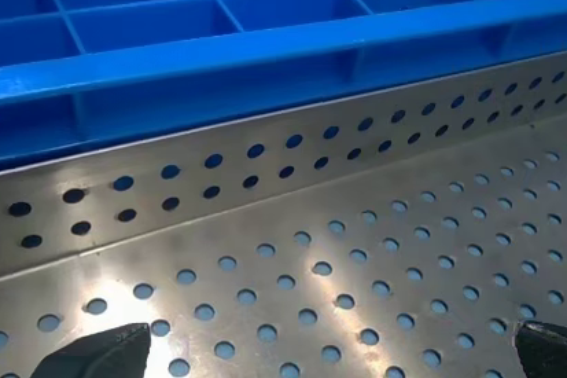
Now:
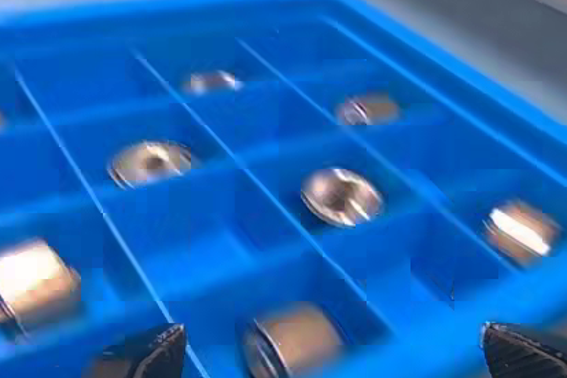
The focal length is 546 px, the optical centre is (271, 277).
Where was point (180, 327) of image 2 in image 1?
on the gripper
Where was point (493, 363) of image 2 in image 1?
on the gripper
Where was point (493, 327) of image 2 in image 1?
on the gripper
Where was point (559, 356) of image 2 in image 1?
on the gripper
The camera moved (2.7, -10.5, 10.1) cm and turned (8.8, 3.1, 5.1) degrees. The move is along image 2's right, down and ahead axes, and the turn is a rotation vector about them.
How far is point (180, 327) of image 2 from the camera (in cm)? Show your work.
In image 1: it moves with the camera, so can't triangulate
Depth by eye: about 10.1 cm
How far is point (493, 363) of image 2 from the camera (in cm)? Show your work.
In image 1: it moves with the camera, so can't triangulate
Depth by eye: about 10.1 cm
